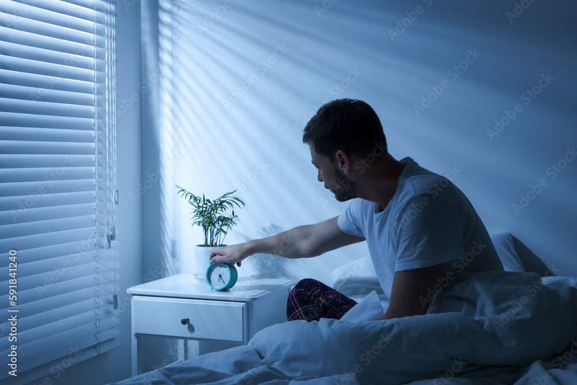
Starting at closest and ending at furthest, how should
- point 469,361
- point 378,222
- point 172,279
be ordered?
point 469,361 → point 378,222 → point 172,279

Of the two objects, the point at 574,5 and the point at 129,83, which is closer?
the point at 574,5

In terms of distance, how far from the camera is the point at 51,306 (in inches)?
68.9

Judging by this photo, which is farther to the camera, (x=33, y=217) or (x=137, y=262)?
(x=137, y=262)

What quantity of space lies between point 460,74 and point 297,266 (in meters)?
1.09

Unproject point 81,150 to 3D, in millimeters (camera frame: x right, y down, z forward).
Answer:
(-895, -182, 1914)

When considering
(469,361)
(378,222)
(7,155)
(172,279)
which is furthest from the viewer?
(172,279)

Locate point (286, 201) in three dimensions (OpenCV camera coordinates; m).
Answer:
(-0.01, 0.04, 2.08)

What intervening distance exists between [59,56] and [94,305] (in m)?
1.07

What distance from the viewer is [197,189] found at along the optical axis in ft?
7.31

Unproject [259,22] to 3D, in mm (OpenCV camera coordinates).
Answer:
(-137, -815, 2125)

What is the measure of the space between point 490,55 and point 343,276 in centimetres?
107

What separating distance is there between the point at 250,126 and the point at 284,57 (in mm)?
361

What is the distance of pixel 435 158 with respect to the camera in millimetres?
1853

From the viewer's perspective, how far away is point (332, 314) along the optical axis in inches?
54.5

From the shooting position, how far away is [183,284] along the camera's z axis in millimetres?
1944

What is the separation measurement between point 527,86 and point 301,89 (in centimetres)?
94

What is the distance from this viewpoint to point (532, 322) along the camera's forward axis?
2.73 ft

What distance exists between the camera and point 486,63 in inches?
70.4

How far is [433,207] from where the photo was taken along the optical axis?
3.58 ft

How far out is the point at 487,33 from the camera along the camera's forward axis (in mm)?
1783

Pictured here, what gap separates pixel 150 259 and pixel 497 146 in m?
1.75

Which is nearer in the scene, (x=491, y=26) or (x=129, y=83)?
(x=491, y=26)
